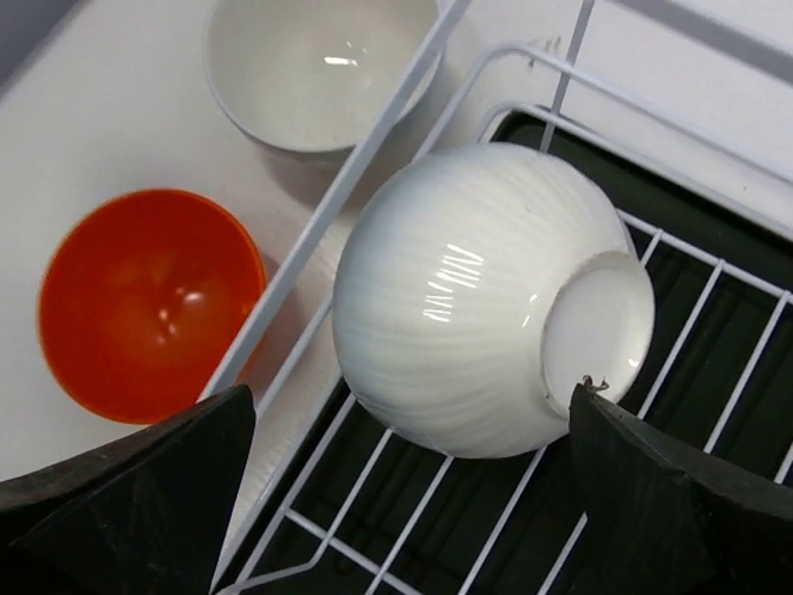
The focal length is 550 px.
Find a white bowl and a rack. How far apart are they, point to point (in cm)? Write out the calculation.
White bowl: pixel (493, 288), depth ≈ 15.7 cm
Rack: pixel (786, 302), depth ≈ 23.7 cm
Gap across the image ≈ 13.7 cm
Depth gap = 23.7 - 15.7 = 8.0 cm
Distance = √(gap across the image² + depth gap²) = √(13.7² + 8.0²) = 15.9 cm
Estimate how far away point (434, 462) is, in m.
0.257
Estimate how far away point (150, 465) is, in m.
0.097
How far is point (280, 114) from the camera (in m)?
0.309
